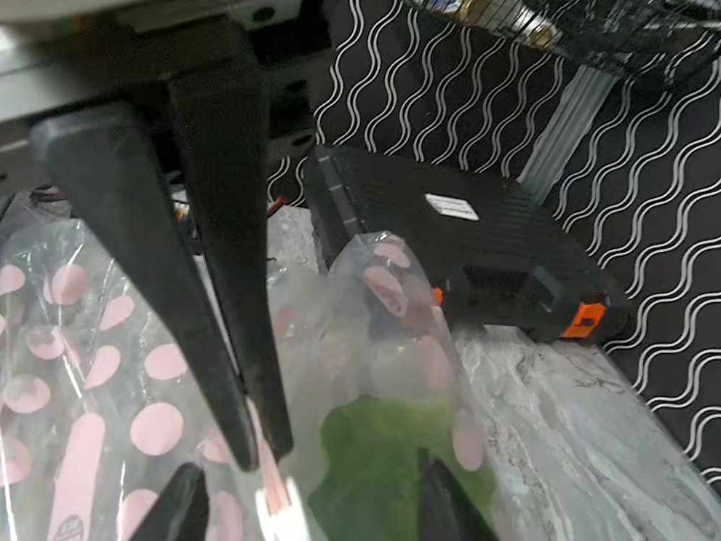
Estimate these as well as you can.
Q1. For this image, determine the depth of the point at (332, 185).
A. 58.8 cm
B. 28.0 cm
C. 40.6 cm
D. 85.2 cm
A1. A

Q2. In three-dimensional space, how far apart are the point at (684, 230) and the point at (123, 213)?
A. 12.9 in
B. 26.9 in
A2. B

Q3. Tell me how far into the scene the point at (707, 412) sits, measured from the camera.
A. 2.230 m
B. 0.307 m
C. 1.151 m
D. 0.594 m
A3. D

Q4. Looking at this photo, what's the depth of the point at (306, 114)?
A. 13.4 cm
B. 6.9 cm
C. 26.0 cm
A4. A

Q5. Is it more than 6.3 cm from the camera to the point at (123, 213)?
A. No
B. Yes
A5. B

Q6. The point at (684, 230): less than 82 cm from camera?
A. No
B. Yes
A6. B

